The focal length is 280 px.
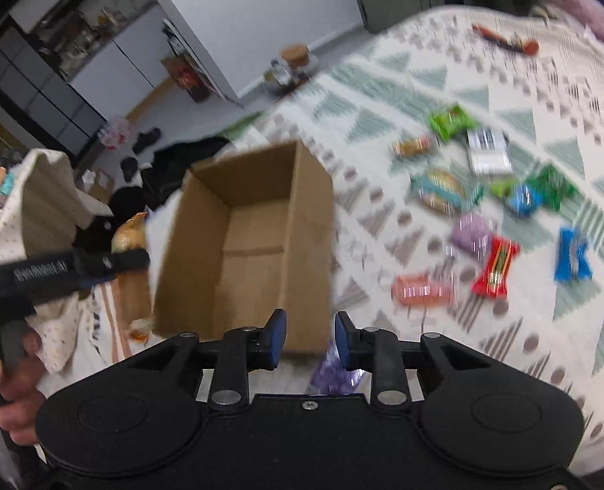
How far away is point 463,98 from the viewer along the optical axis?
1.100ft

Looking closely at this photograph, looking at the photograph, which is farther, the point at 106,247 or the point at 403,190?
the point at 106,247

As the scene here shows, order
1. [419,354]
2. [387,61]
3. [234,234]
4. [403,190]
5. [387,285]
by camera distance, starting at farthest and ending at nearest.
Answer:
[387,61]
[234,234]
[403,190]
[387,285]
[419,354]

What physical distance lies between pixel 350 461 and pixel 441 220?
0.928 feet

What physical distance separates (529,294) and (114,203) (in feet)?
4.89

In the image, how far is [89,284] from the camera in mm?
138

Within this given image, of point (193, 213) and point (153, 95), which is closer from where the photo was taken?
point (193, 213)

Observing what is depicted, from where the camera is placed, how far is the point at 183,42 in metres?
1.08

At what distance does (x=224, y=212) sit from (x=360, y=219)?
189mm

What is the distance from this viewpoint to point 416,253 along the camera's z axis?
0.28 m

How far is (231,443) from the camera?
43 mm

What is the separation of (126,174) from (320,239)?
167.1cm

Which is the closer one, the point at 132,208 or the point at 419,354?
the point at 419,354

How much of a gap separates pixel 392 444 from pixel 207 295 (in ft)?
1.05

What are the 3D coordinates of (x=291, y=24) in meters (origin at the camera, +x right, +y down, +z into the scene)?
(-0.093, -1.164, 1.122)

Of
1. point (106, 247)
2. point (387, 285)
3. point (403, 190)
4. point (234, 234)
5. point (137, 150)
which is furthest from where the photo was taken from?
point (137, 150)

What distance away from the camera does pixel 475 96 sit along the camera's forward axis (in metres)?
0.33

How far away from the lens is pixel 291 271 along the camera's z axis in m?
0.21

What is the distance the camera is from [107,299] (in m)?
0.42

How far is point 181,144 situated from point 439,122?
1018 millimetres

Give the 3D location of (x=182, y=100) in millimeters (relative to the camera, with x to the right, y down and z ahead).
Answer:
(-914, -1064, 1680)

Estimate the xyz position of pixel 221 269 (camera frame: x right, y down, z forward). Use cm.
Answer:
(-11.5, 2.8, 35.8)

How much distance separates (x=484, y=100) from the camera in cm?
32.0
